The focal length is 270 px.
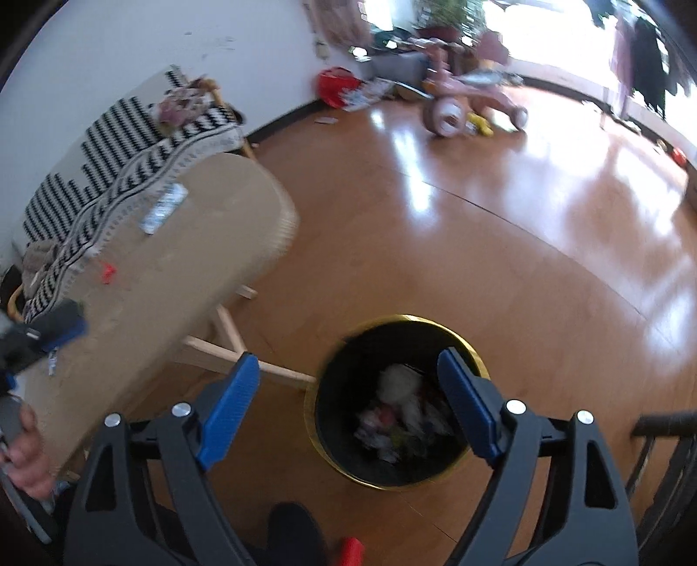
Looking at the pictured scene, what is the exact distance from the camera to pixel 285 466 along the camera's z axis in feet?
1.713

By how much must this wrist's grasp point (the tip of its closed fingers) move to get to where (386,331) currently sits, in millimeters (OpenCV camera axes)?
(57, 35, 290)

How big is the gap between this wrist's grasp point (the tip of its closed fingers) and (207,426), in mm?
79

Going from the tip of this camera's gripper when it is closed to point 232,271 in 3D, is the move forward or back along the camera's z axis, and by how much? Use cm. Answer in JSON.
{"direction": "forward", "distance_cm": 13.2}

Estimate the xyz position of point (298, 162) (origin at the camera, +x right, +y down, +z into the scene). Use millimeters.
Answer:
(-286, -696, 1367)

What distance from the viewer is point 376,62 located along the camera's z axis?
1.812 meters

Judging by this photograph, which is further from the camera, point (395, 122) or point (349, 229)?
point (395, 122)

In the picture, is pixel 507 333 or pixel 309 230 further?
pixel 309 230

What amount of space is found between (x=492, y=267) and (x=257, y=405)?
0.762 m

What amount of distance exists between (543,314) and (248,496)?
901mm

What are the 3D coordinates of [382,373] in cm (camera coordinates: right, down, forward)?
(6.4, 17.3, 50.9)

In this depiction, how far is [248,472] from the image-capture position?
0.523m

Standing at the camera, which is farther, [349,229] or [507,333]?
[349,229]

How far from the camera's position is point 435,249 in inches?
31.05

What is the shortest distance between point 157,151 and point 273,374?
44.17 inches

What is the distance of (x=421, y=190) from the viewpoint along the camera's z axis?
3.181ft

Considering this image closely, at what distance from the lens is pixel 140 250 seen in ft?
1.239

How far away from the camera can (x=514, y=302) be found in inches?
24.42

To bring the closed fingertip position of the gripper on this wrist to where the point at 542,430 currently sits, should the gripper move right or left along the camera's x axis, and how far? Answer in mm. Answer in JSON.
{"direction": "right", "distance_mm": 60}

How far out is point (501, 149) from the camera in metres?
1.038

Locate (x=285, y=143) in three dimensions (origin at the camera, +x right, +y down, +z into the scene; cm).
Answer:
(-44.7, -99.2, 162.2)

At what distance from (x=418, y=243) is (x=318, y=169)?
73.1 centimetres

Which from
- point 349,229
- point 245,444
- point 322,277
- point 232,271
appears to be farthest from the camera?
point 349,229

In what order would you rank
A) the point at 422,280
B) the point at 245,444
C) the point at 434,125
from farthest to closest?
the point at 434,125
the point at 422,280
the point at 245,444

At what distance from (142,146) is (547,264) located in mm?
2015

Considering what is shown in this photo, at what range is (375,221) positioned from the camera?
92.1cm

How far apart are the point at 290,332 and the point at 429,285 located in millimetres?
413
